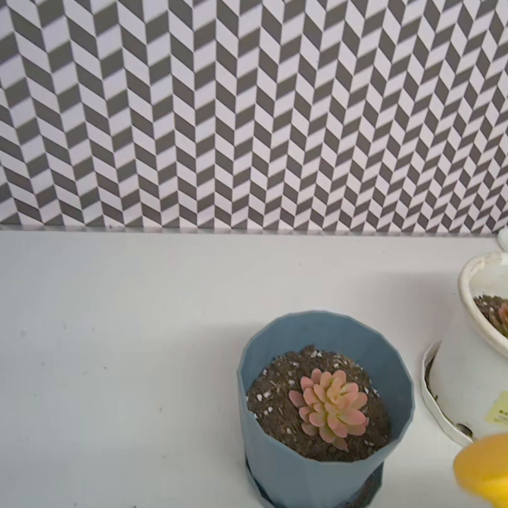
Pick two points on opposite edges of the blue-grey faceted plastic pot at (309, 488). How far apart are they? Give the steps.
Physical size ≈ 14.1 cm
Edges: (241, 425), (413, 408)
Size in pixels = √((413 − 241)² + (425 − 408)²) = 173 px
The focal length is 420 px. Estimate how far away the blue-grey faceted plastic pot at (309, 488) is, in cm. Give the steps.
Depth = focal length × physical size / size in pixels = 420 × 14.1 / 173 = 34.2 cm
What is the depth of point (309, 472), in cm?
30.6
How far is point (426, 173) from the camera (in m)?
0.703
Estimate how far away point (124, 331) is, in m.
0.485
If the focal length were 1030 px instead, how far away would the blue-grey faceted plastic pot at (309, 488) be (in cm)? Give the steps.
Depth = focal length × physical size / size in pixels = 1030 × 14.1 / 173 = 83.9 cm
